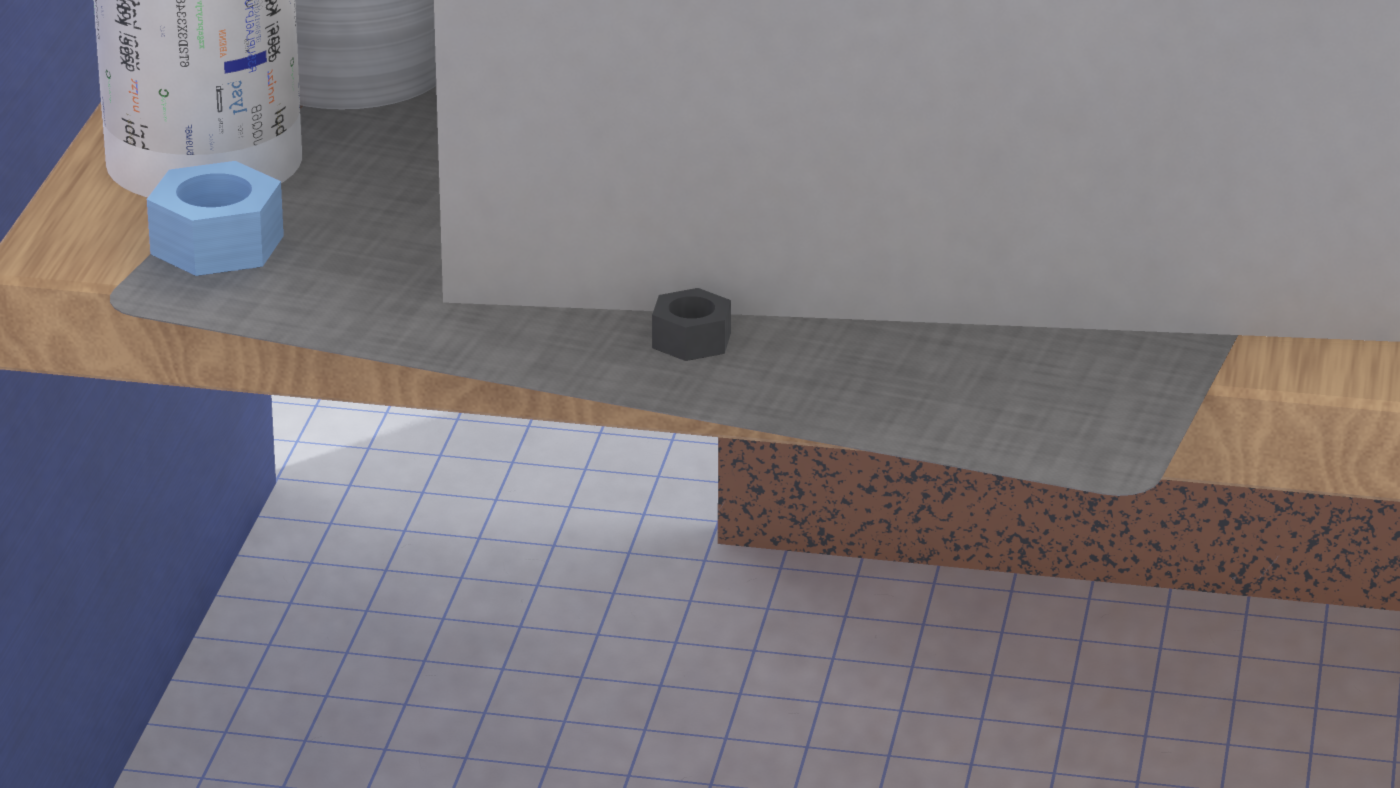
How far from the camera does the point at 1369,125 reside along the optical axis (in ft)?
3.626

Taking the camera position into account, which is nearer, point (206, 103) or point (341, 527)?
point (206, 103)

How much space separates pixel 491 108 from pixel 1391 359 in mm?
244

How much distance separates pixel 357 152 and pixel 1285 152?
0.906 ft

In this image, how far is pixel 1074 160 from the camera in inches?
43.97

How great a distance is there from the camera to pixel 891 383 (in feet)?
3.657

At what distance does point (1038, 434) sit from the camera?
1.092m

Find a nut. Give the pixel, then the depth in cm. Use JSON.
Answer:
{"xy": [215, 218], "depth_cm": 115.9}

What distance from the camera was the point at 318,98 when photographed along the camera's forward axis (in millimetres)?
1255

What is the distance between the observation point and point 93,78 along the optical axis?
221.1 cm

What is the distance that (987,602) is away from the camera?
2.533m

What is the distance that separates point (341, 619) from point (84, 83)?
442 millimetres

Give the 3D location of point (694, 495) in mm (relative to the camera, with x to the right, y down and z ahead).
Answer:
(-3, 62, 2639)

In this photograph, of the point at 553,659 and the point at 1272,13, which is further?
the point at 553,659

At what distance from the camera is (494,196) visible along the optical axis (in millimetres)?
1136

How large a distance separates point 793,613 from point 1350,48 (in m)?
1.447

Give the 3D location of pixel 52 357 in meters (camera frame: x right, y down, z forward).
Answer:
(-0.176, -0.010, 1.175)

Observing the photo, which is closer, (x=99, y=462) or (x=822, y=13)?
(x=822, y=13)
